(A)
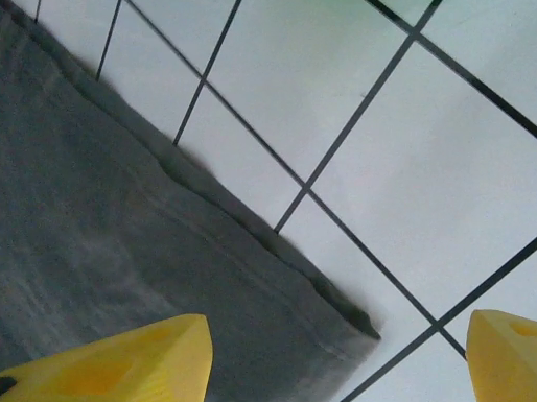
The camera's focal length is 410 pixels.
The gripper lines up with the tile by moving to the right.
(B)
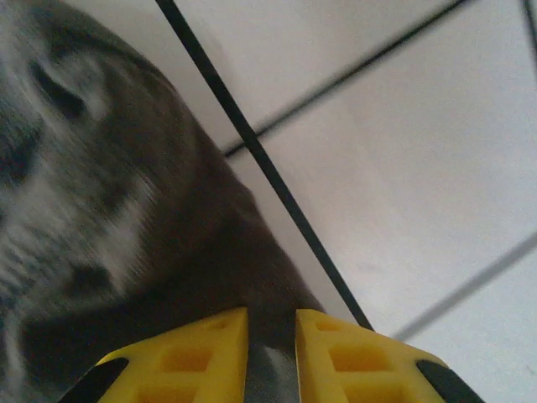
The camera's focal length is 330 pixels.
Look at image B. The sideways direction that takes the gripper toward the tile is right.
